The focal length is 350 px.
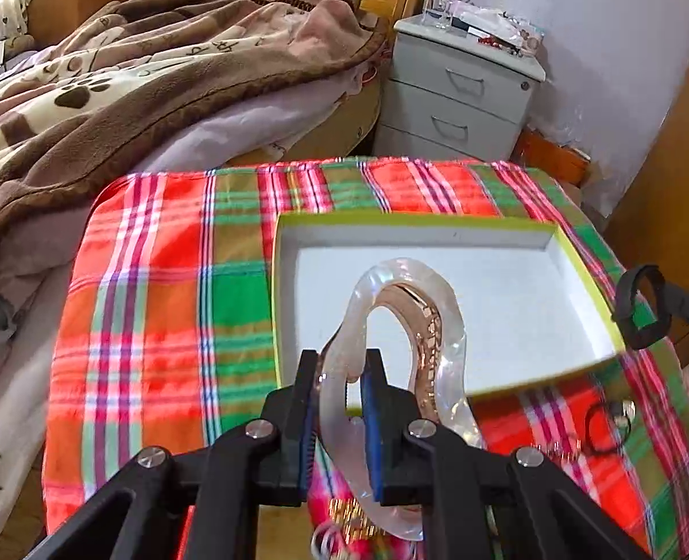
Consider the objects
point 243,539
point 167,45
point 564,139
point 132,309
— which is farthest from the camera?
point 564,139

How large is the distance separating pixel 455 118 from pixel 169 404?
91.6 centimetres

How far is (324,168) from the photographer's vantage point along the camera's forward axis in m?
0.36

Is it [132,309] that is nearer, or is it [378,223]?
[132,309]

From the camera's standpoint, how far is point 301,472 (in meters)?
0.07

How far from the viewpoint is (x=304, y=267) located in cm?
27.2

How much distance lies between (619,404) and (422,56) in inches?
33.56

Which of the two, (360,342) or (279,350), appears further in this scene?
(279,350)

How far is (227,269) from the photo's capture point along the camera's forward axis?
26.3 cm

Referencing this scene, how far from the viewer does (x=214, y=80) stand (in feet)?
1.57

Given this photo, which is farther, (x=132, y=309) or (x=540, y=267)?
(x=540, y=267)

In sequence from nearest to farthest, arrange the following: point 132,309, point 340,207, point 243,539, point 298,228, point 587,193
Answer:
point 243,539
point 132,309
point 298,228
point 340,207
point 587,193

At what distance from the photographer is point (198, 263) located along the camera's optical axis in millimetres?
261

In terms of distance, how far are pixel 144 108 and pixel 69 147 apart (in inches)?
4.87

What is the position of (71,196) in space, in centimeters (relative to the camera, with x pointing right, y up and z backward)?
(-31.9, 9.5, -31.3)

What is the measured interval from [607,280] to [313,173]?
348 millimetres

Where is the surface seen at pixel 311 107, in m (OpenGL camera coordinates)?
(-0.061, 0.323, -0.606)

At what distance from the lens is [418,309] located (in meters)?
0.12

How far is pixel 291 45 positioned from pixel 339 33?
130 mm

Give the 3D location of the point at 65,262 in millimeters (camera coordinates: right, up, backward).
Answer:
(-350, 19, -342)

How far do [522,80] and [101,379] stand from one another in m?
0.97

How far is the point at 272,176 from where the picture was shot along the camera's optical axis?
1.118 feet

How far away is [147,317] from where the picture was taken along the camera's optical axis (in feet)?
0.73
